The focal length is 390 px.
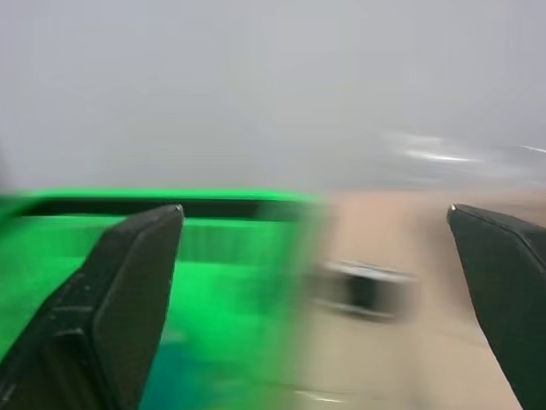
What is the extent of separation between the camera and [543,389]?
0.214 ft

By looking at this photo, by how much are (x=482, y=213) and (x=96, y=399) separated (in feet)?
0.28

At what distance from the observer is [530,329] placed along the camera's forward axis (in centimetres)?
6.8

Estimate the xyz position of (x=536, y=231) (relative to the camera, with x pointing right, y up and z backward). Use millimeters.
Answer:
(50, -5, -74)

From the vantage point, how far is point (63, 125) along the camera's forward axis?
768mm

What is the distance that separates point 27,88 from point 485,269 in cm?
88.2

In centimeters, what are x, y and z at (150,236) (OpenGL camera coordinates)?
(-2.3, -0.6, -7.6)

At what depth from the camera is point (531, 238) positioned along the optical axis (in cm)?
7.2

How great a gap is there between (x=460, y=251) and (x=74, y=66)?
81.5cm

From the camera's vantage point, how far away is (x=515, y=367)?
7.3 cm

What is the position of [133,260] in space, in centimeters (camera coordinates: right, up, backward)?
(-2.4, -1.0, -6.8)

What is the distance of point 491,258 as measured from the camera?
0.08 meters

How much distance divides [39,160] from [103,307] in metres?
0.87

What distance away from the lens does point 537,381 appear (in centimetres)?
6.7

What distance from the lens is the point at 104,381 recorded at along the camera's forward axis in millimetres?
62

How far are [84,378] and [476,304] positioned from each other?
79mm

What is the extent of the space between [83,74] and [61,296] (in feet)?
2.62

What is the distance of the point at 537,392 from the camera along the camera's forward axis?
6.7 centimetres
